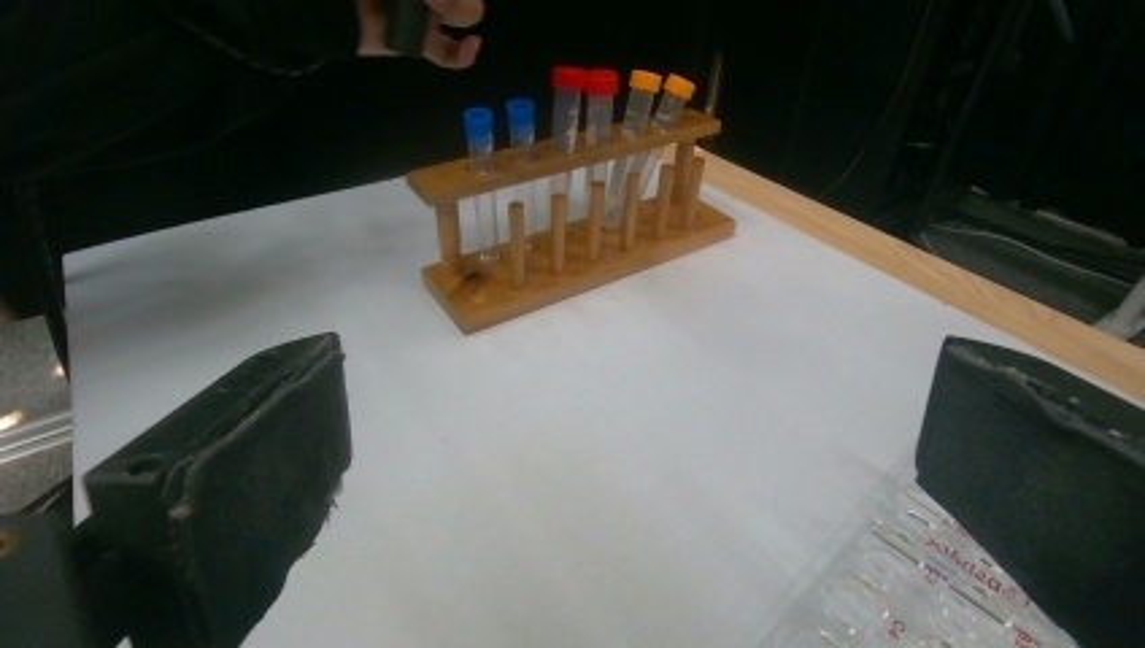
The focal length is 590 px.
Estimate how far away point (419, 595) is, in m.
0.24
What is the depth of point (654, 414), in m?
0.32
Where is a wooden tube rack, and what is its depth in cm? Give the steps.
Pixel: (573, 257)
Endpoints: (442, 251), (698, 195)
Size in the image = sqrt((698 - 442)^2 + (251 - 195)^2) = 262 px
True size ≈ 19.3 cm
Distance from the camera = focal length * true size / size in the image = 590 * 19.3 / 262 = 43.5 cm
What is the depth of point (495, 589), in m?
0.24
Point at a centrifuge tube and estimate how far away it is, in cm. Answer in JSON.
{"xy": [479, 114], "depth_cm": 34.2}
